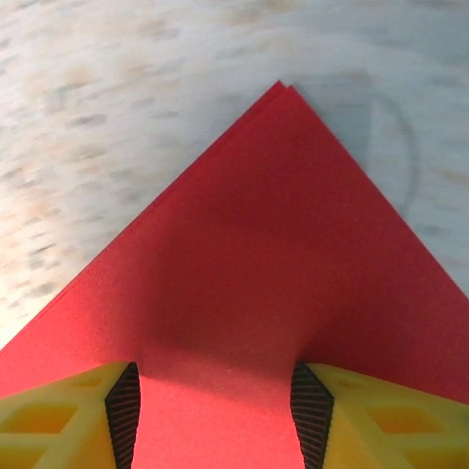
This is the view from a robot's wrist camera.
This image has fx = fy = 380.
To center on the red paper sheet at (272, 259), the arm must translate right.
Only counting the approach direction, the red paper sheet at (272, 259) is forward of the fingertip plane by 0.5 cm.
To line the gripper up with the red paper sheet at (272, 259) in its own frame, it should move 1.2 cm to the right and 3.1 cm up.
